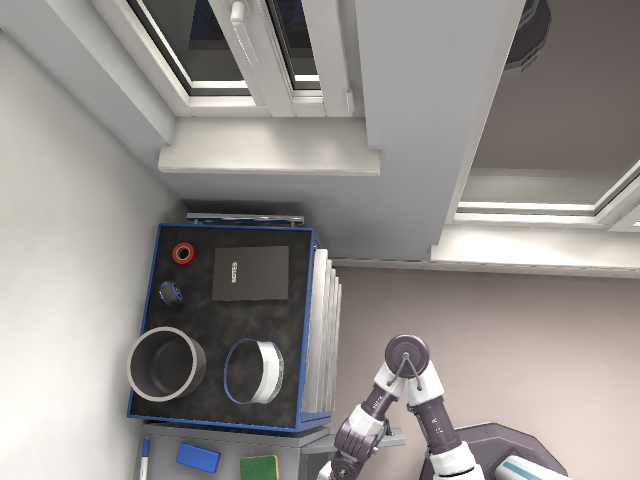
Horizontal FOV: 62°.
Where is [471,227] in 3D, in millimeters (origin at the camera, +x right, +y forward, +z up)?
(571, 2026, 47)

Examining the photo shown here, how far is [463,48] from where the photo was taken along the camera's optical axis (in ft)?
2.982

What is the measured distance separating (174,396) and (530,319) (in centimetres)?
152.7

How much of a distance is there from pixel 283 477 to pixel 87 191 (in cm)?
87.5

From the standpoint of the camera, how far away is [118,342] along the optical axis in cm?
139.7

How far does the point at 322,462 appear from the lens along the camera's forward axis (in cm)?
210.1

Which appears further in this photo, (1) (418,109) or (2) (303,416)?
(2) (303,416)

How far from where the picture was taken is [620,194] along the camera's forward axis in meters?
1.712

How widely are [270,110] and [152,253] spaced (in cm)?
58.8

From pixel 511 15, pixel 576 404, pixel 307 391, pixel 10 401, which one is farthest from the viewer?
pixel 576 404

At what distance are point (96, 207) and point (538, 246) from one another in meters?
1.508

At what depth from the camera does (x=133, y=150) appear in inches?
55.34

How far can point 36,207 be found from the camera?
1.062 meters

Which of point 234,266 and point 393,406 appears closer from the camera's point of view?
point 234,266

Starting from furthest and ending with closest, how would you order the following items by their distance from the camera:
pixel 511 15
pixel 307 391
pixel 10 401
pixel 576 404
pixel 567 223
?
pixel 576 404 > pixel 567 223 > pixel 307 391 > pixel 10 401 > pixel 511 15

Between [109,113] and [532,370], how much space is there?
5.975 ft

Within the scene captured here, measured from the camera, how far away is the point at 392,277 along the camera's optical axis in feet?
7.688

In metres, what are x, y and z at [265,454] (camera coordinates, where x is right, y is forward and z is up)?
(-0.146, 1.436, -0.573)

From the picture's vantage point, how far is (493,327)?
2228 millimetres

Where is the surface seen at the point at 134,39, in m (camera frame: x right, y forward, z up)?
(-0.377, 1.091, 0.407)

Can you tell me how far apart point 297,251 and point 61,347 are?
631 mm

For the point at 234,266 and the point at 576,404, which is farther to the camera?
the point at 576,404

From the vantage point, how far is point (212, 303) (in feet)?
4.866
